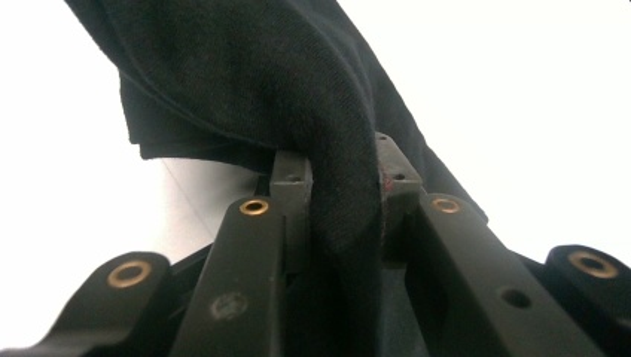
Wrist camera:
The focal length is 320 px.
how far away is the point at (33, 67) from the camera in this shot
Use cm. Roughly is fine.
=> 15 cm
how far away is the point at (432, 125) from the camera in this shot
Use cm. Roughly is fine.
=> 21 cm
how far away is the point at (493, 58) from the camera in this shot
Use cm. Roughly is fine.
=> 23 cm
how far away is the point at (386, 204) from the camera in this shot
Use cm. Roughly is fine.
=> 8 cm
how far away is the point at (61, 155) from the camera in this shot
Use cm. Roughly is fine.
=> 15 cm
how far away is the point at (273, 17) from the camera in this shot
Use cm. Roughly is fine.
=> 9 cm
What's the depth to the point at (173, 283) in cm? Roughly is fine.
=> 6 cm
